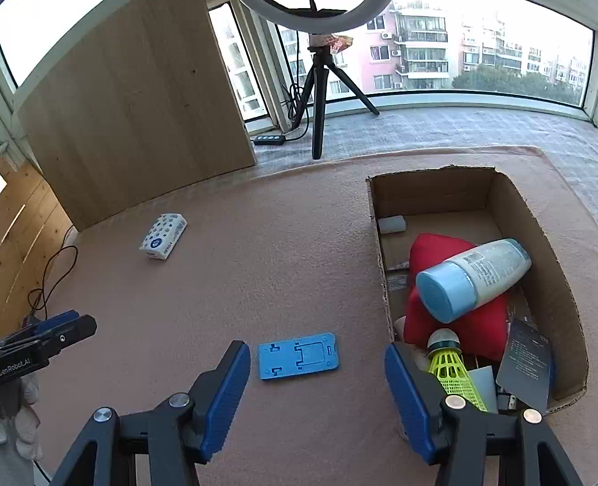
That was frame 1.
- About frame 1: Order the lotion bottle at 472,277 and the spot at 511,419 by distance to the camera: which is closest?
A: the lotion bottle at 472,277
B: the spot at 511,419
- B
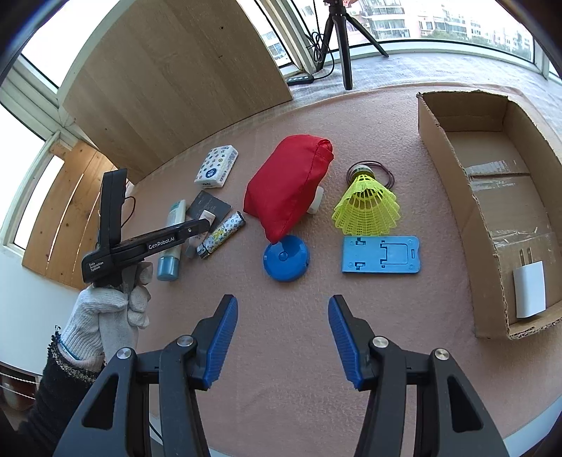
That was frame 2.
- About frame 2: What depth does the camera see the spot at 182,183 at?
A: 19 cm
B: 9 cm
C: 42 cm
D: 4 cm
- C
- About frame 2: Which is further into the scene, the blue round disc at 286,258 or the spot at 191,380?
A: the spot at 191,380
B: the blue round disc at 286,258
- B
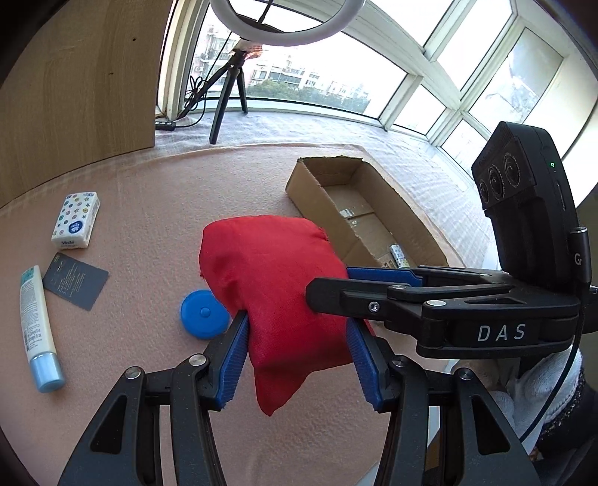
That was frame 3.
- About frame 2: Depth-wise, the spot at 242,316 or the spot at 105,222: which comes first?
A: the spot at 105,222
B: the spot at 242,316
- A
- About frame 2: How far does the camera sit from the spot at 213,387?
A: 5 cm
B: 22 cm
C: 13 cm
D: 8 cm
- B
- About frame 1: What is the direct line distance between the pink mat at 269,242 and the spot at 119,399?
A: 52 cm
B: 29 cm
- B
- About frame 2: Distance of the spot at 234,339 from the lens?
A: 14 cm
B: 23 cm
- B
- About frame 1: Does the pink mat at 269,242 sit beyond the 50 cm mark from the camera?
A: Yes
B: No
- B
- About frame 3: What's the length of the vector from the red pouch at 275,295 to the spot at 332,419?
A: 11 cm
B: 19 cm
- B
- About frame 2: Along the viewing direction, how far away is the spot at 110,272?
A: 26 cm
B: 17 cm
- B
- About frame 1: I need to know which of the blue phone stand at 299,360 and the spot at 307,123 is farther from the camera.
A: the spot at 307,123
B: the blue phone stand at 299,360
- A
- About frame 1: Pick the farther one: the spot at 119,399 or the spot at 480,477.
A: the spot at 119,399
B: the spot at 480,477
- A
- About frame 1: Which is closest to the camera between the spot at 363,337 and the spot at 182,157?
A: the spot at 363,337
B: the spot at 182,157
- A
